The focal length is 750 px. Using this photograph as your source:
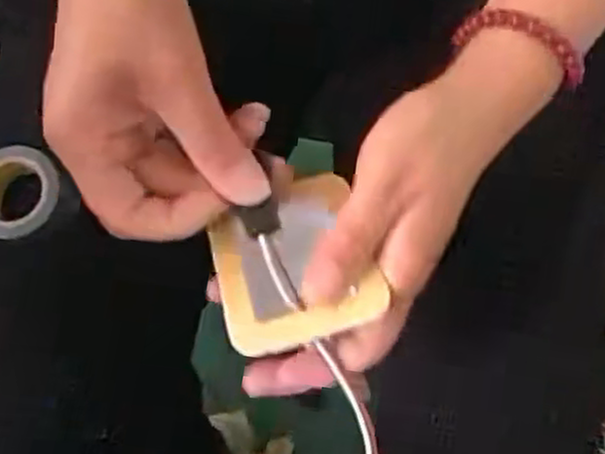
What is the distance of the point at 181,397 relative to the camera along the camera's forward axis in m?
0.85

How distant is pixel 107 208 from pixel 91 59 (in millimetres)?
57

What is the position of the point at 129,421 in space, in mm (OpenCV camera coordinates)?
(-186, 210, 825)

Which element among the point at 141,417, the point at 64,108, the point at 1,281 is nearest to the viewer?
the point at 64,108

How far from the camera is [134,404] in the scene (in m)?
0.83

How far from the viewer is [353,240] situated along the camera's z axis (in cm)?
29.5

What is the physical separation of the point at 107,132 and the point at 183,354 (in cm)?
61.5

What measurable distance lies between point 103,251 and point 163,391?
0.552 feet

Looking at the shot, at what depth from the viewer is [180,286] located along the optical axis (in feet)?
2.91

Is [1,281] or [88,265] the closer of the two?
[88,265]

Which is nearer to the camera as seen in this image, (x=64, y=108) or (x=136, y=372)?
(x=64, y=108)

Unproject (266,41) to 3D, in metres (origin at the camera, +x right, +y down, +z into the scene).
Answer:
(-0.018, -0.096, 0.392)

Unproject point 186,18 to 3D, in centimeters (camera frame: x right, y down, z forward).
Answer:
(-4.5, -8.1, 29.8)

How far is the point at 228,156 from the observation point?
11.83 inches

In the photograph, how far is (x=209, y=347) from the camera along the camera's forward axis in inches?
33.34

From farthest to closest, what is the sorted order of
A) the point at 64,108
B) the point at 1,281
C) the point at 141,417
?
the point at 1,281
the point at 141,417
the point at 64,108

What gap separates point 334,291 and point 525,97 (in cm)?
12.5

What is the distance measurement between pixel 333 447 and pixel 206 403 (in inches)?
5.79

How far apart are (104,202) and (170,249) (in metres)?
0.60

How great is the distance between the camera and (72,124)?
0.29 meters

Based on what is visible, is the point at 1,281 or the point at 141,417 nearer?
the point at 141,417

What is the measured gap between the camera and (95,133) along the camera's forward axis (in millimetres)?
290

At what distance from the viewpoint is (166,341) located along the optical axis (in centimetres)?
86.9
